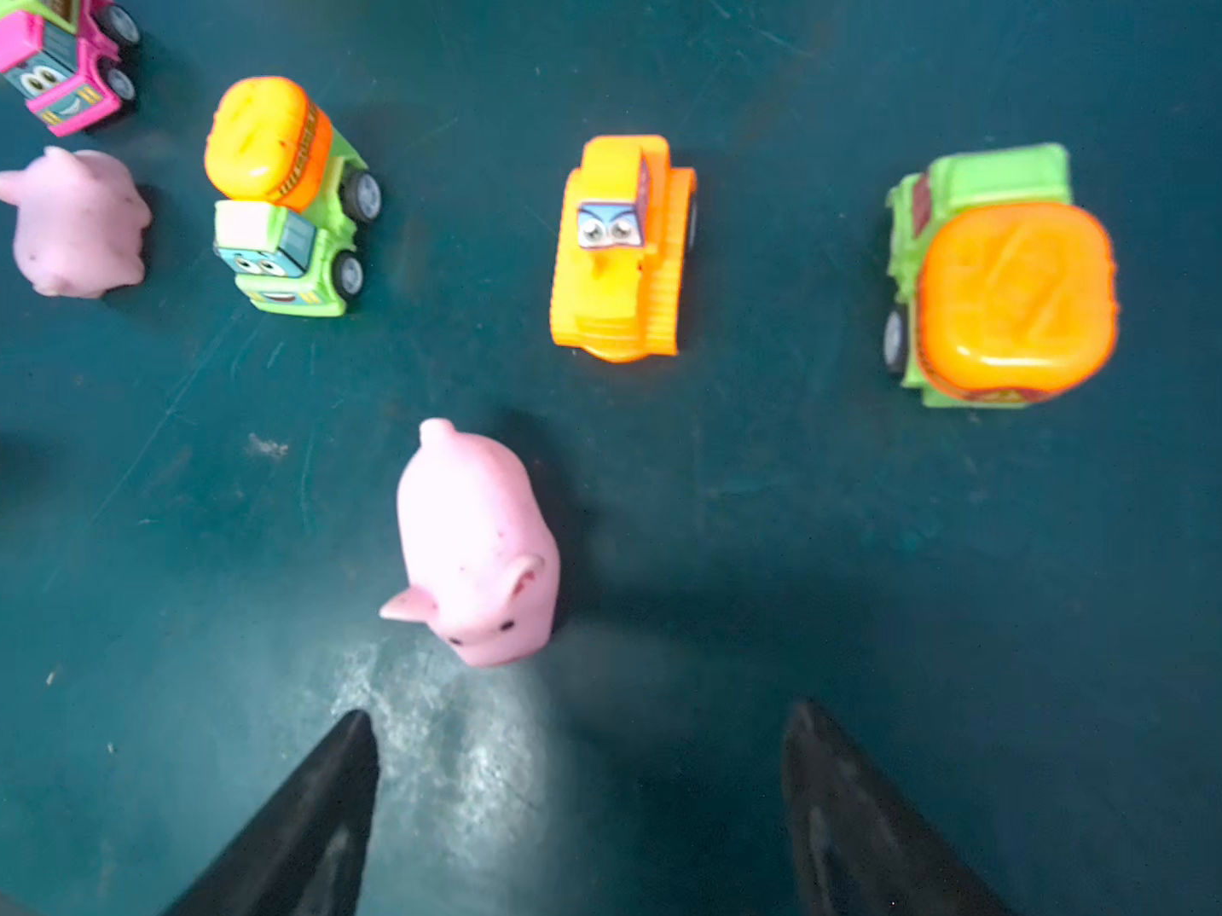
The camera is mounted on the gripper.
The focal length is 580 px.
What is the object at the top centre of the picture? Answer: It is a yellow-orange toy vehicle with cartoon eyes on its windshield.
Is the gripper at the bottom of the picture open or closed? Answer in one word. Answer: Open
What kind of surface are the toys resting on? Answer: They are on a dark teal surface with some scratches and scuffs.
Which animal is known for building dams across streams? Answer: Beavers are known for building dams across streams.
I'd like to know the width of the pink pig seen at 478,549. Answer: I'd put it at 3.3 cm.
